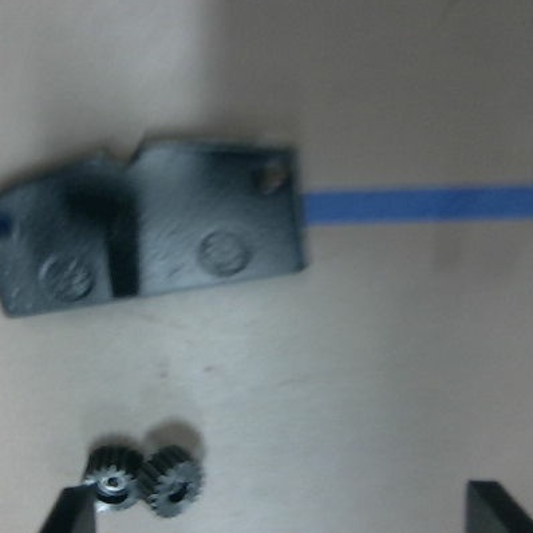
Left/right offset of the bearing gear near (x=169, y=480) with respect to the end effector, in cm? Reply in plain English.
Laterally, the bearing gear near (x=169, y=480) lies away from the gripper tips by 3.2 cm left.
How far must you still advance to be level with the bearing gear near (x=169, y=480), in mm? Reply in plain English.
Along the tool axis, the bearing gear near (x=169, y=480) sits beyond the tool tip by 45 mm.
